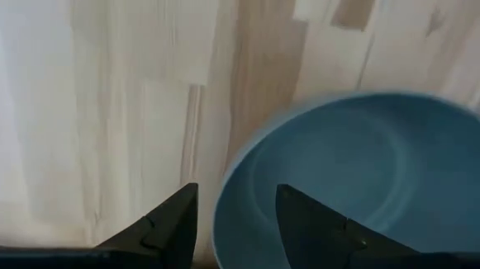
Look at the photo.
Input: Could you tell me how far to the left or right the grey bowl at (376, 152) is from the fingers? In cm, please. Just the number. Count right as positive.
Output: +10
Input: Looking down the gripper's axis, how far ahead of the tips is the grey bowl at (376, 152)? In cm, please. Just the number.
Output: 8
